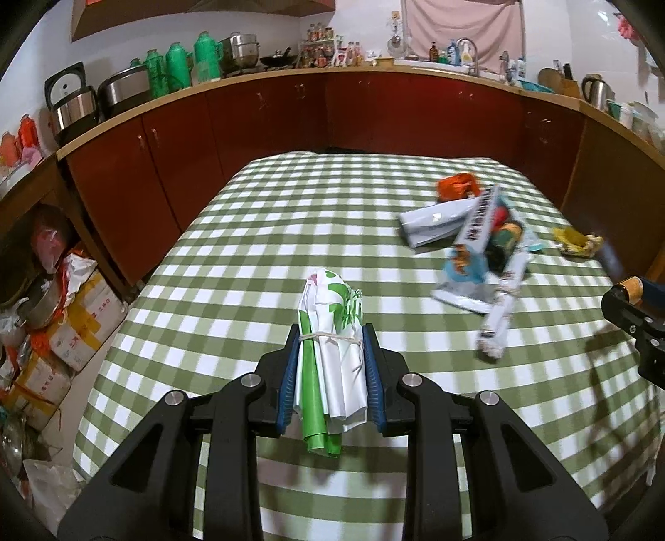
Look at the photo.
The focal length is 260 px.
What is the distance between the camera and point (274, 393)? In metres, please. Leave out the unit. 0.07
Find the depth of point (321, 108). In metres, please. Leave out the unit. 1.68
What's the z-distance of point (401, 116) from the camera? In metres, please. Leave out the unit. 1.56
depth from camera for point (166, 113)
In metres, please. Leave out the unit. 0.76
